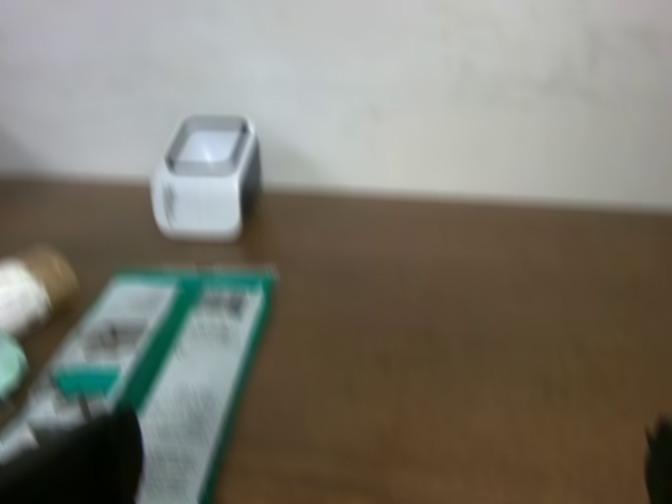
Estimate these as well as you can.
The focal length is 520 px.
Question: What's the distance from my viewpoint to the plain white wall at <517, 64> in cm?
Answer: ~52.3 cm

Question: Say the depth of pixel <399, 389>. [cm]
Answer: ~34.1 cm

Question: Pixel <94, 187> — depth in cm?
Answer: ~67.7 cm

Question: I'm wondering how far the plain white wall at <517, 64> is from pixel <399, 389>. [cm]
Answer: ~37.0 cm

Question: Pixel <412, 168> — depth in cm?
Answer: ~60.6 cm

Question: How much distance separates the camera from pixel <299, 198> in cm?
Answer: ~62.5 cm

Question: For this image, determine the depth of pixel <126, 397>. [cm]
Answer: ~32.7 cm

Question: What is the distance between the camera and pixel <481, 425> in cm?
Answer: ~31.1 cm

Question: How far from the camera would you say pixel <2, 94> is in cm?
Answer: ~68.0 cm

